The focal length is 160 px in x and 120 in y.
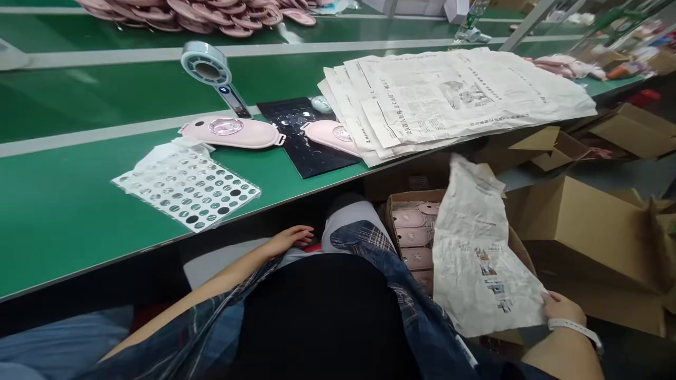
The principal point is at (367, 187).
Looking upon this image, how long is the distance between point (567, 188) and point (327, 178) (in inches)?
52.34

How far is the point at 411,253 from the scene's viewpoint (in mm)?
638

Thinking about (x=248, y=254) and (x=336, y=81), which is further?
(x=336, y=81)

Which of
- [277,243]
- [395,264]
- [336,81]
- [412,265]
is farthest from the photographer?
[412,265]

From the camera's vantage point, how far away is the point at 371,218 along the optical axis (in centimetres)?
50.4

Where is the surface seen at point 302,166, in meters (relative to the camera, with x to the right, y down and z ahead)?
(-0.136, -0.059, 0.346)

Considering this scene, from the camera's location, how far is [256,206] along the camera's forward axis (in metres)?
0.303

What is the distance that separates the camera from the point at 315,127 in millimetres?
363

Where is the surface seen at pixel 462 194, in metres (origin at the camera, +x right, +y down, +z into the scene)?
(0.266, 0.024, 0.459)

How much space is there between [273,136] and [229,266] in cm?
35.8

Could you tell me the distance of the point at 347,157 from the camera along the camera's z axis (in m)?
0.368

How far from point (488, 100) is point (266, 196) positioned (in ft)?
1.838

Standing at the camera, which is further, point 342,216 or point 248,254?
point 342,216

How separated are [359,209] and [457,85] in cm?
50.1

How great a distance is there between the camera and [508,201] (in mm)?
1235

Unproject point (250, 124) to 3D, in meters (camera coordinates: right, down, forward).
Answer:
(-0.240, -0.173, 0.338)

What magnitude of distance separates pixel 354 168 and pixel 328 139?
9.7 cm

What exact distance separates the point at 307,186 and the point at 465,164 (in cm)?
43.5

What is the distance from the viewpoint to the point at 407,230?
0.675m

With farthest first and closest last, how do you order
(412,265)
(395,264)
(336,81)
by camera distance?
(412,265) → (336,81) → (395,264)

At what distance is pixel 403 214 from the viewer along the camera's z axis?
2.300 ft

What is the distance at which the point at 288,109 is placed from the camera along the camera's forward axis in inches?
15.99
